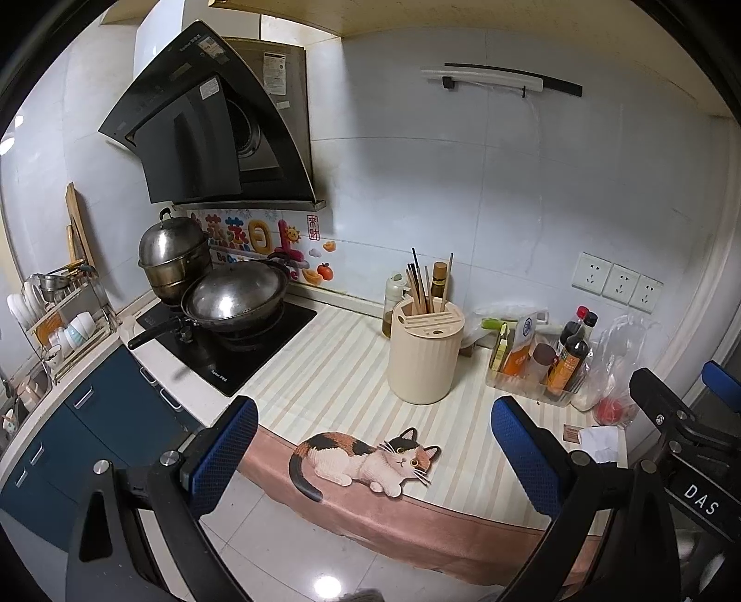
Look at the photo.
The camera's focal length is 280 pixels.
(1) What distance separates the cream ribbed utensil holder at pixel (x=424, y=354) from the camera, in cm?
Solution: about 52.6cm
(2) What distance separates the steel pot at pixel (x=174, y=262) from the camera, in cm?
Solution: about 77.1cm
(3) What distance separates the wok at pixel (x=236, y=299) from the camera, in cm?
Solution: about 71.1cm
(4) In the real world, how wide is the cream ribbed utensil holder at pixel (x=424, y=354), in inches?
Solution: about 5.5in
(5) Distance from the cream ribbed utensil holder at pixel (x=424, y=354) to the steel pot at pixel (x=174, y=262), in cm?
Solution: about 82.8cm
